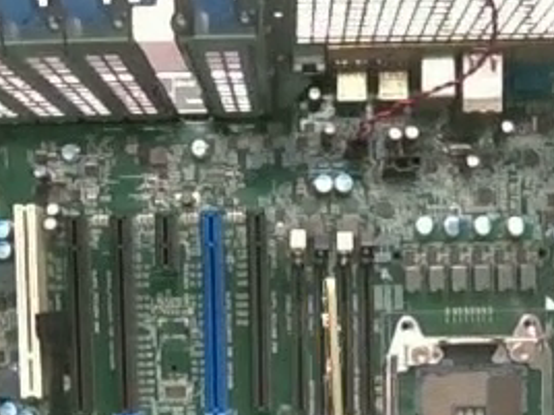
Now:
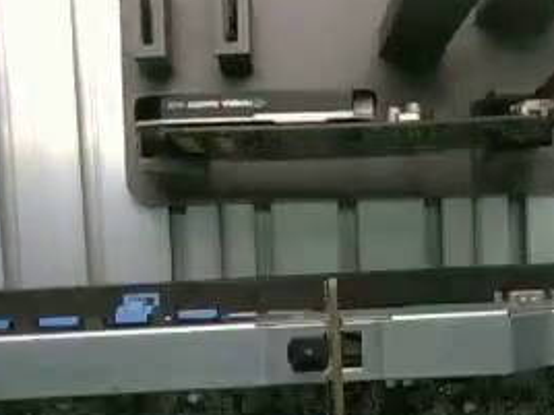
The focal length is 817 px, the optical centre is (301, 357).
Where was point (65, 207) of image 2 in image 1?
out of view
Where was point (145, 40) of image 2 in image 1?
out of view
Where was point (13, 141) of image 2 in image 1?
out of view
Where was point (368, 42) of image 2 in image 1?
out of view
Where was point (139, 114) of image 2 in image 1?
out of view
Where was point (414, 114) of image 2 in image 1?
out of view
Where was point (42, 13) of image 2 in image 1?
out of view
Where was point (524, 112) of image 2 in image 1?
out of view
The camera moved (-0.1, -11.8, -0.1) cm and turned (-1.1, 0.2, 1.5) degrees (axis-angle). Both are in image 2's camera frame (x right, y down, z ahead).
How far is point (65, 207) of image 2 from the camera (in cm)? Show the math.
In image 1: out of view, so can't triangulate
Depth ≈ 37.9 cm
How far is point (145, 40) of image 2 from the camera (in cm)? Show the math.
In image 1: out of view, so can't triangulate
Depth ≈ 35.1 cm
